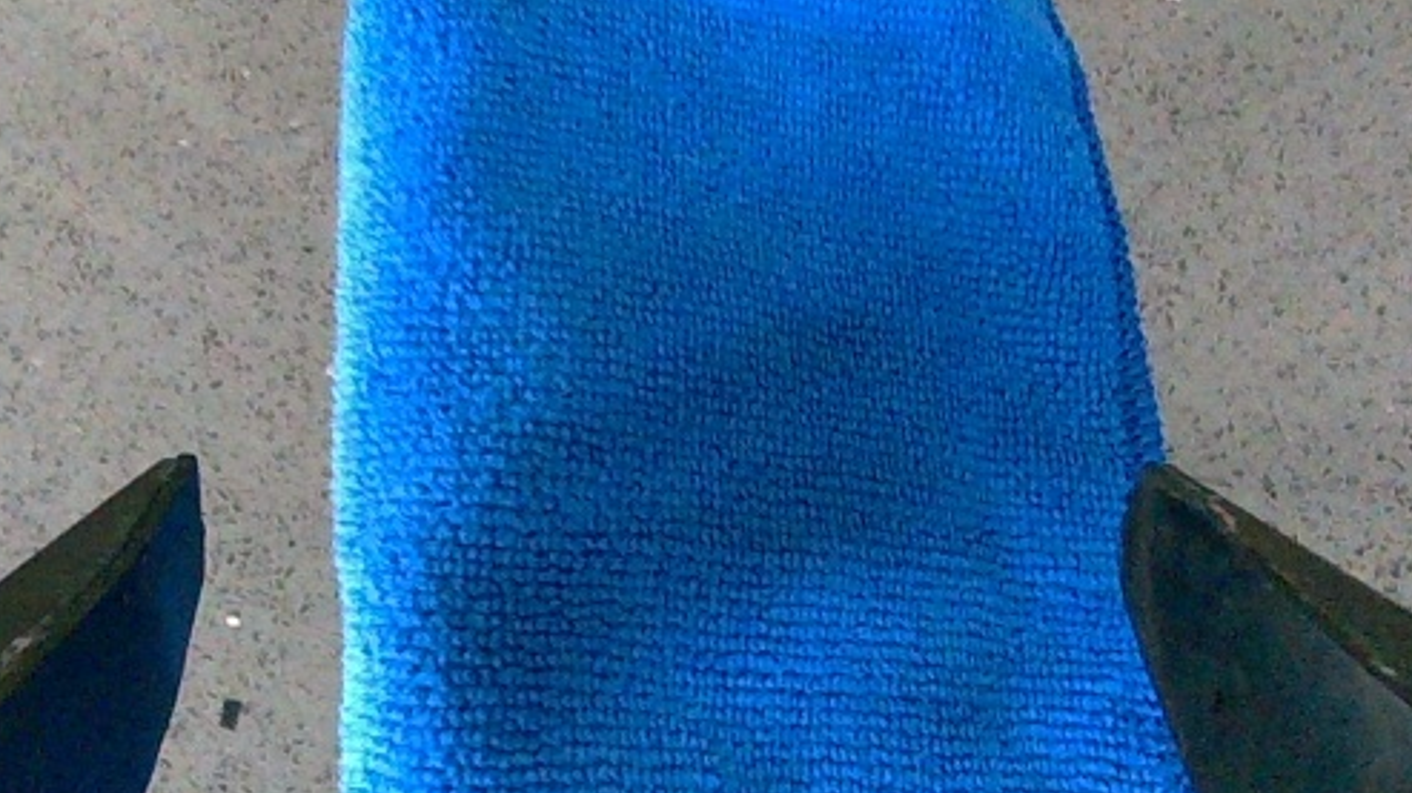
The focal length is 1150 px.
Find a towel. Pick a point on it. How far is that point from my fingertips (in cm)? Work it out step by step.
Where the fingertips would meet: at (649, 506), depth ≈ 10.2 cm
Towel: at (743, 405), depth ≈ 14.2 cm
Forward = object depth - fingertip depth = 14.2 - 10.2 = 4.0 cm
Right of the fingertips ≈ 1.5 cm
Down from the fingertips ≈ -0.4 cm
Total distance = √(forward² + right² + down²) = √(4.0² + 1.5² + (-0.4)²) = 4.3 cm
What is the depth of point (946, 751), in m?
0.133
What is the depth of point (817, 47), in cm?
16.6
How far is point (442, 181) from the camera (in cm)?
14.3
